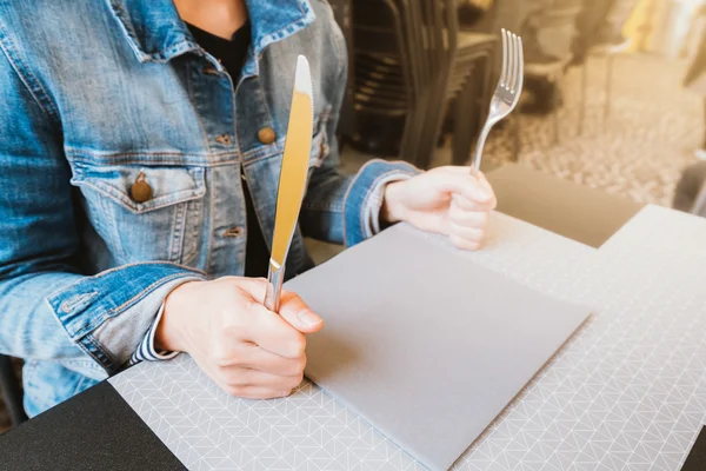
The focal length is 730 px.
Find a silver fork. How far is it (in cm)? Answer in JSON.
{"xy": [504, 90], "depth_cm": 62.2}
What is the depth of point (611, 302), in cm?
54.3
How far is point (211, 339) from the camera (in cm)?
44.2
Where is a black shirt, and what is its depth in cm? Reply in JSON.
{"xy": [233, 68], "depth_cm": 65.8}
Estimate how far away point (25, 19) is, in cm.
52.9
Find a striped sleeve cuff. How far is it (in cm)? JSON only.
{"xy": [148, 345], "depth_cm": 46.4}
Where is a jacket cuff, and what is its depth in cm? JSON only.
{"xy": [117, 309], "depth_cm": 49.1}
